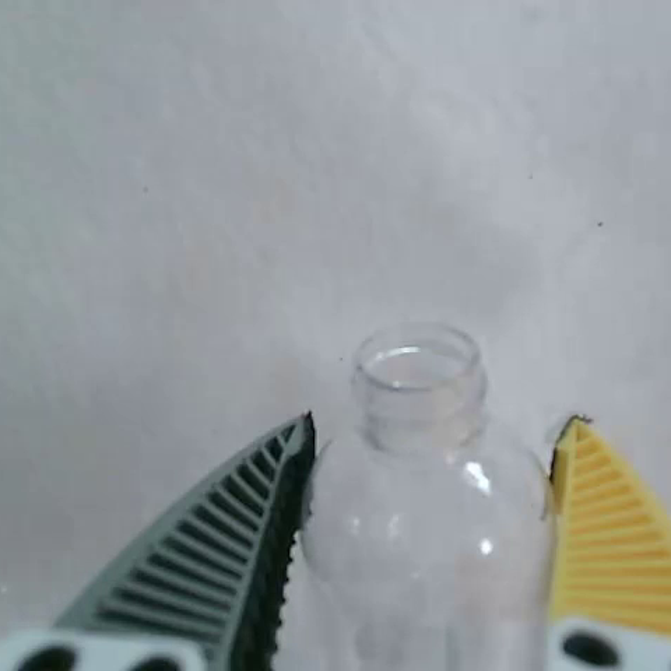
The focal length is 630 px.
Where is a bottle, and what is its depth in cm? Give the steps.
Location: (428, 530)
Opposite edges: (306, 497), (550, 497)
Size in the image = 550 - 306 = 244 px
Actual size ≈ 4.4 cm
Distance from the camera = focal length * actual size / size in the image = 630 * 4.4 / 244 = 11.4 cm
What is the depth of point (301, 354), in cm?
15.3
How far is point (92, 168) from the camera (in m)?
0.149
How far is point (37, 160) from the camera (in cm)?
15.0
